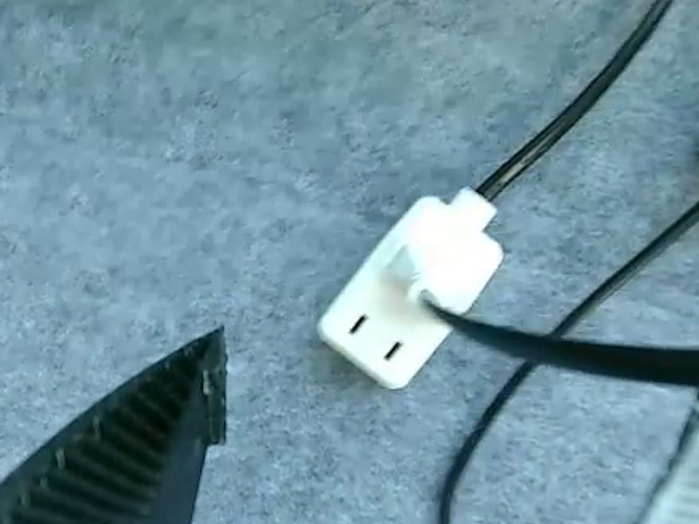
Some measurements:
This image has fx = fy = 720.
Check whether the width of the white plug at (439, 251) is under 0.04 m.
Yes.
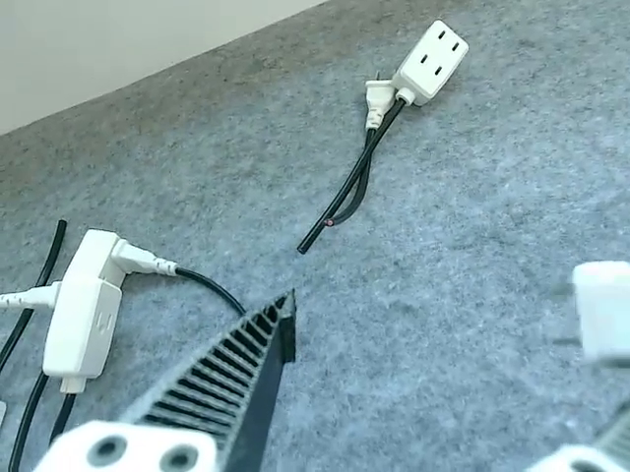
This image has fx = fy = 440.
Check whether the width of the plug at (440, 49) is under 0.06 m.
Yes.
